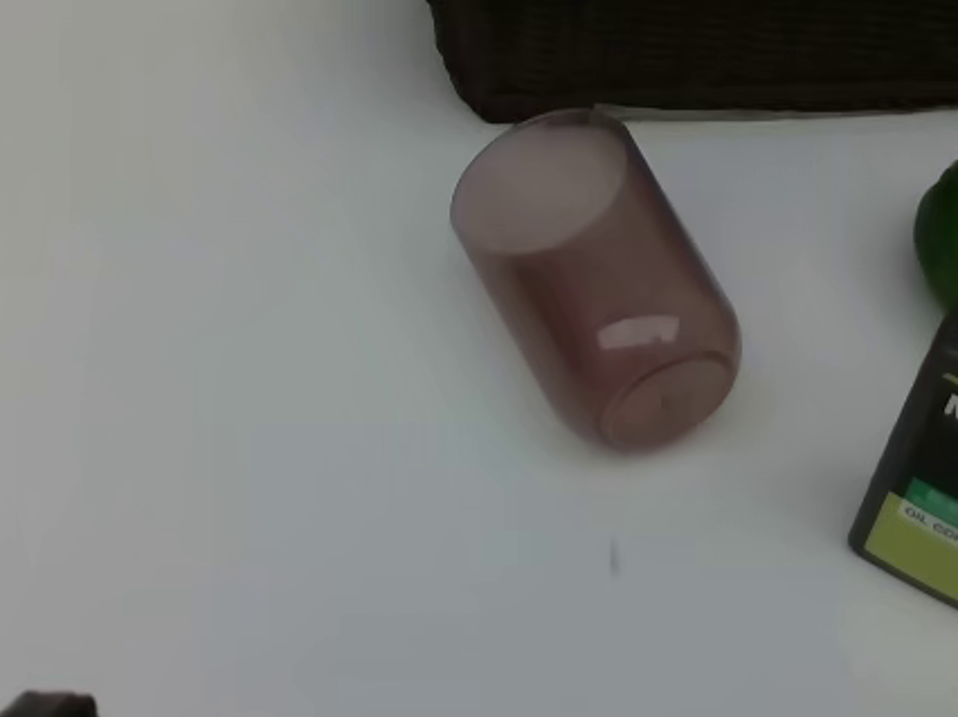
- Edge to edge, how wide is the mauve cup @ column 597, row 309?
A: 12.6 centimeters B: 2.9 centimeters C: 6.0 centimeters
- C
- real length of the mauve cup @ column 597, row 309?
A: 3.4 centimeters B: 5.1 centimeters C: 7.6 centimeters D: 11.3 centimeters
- D
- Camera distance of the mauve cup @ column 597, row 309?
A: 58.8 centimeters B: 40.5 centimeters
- B
